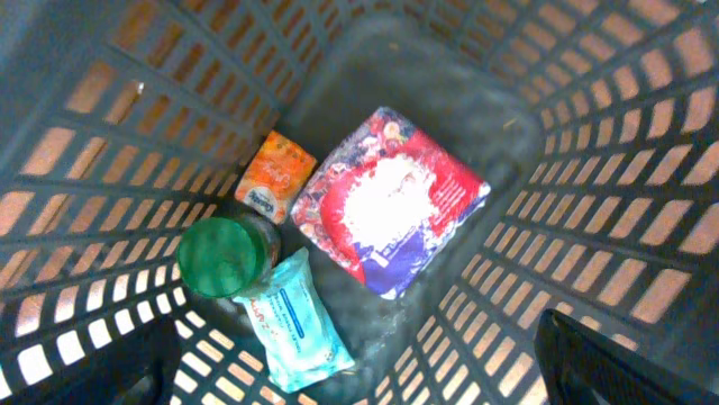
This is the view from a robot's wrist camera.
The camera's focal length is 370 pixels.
whether point 160,81 is farther from the viewer than point 208,177
Reply YES or NO.
NO
whether point 38,61 is farther from the viewer than point 636,65
Reply YES or NO.
NO
whether point 519,163 is farther from the viewer than point 553,174
Reply YES or NO.
YES
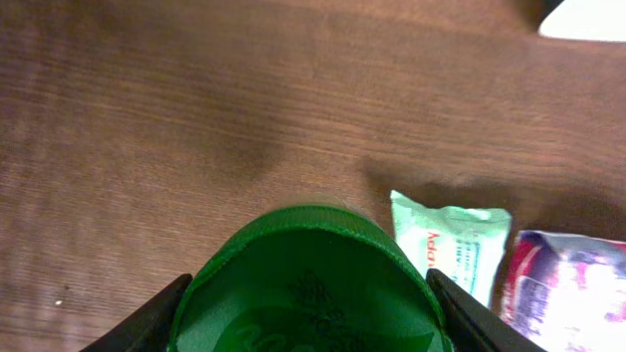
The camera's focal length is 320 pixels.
whether point 216,148 is farther from the viewer than point 431,235
Reply YES or NO.
YES
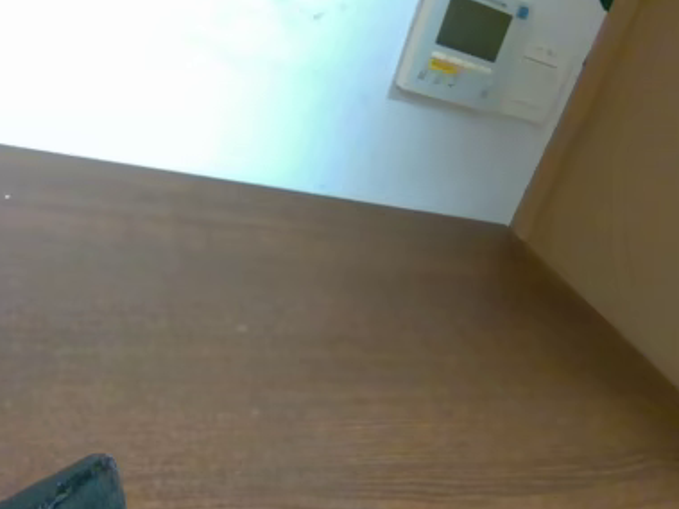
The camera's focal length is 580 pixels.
whether point 22,325 is farther from the viewer than point 667,33
Reply YES or NO.
NO
